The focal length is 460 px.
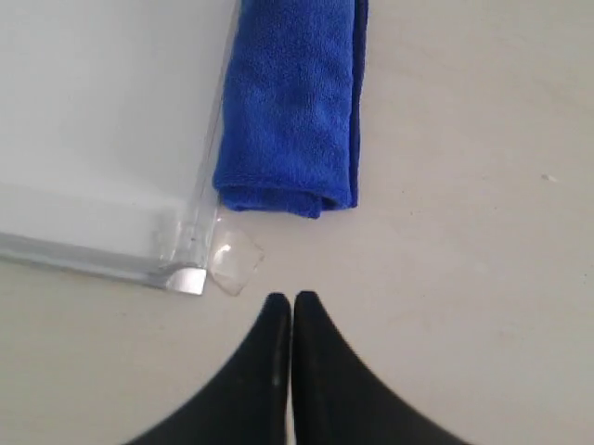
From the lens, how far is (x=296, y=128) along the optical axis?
238 millimetres

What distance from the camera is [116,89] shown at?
10.66 inches

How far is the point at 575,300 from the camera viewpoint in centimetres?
26.7

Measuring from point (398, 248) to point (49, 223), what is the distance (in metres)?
0.196

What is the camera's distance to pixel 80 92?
269 millimetres

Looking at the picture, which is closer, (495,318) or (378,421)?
(378,421)

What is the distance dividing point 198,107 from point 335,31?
0.090 m

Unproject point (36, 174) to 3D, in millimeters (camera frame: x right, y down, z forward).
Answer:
(-145, -16, 259)

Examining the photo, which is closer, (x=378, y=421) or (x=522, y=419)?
(x=378, y=421)

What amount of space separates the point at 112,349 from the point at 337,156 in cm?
15.9

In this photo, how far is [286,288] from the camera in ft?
0.846

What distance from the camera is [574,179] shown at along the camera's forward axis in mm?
283

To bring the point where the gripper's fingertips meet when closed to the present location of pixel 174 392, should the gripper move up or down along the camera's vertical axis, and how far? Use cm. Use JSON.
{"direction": "down", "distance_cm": 6.8}

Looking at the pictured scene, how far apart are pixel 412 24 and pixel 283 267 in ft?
0.576

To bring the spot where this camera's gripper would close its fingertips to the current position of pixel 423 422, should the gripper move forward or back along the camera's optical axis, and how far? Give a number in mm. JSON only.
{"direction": "back", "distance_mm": 55}

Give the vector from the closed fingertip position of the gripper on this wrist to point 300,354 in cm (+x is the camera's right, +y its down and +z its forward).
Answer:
(0.1, -0.2, -2.8)

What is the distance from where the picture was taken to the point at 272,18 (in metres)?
0.245

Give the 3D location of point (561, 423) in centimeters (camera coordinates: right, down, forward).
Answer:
(14.5, 12.0, 25.1)

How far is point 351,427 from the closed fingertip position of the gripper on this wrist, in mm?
58

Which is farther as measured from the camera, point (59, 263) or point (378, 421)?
point (59, 263)

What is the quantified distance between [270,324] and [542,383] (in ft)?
0.738

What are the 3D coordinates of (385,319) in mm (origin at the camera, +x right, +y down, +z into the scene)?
(50, 65, 257)

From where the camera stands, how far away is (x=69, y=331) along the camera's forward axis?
24.7 cm

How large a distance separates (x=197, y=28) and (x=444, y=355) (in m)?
0.240

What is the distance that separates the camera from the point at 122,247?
25.3cm
